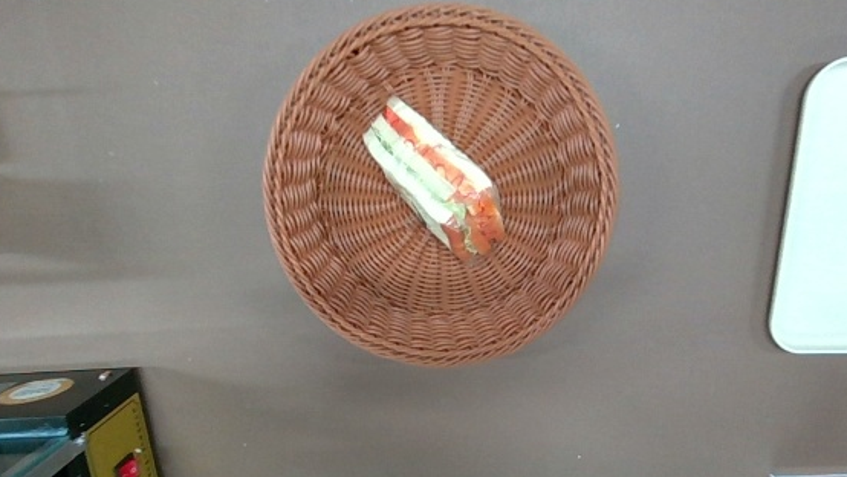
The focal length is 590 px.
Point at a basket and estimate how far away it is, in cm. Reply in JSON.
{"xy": [335, 211], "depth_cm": 53.7}
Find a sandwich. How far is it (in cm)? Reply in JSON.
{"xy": [438, 175], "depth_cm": 43.2}
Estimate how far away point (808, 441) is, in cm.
60.8
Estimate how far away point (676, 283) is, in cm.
56.4
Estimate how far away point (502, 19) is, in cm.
45.4
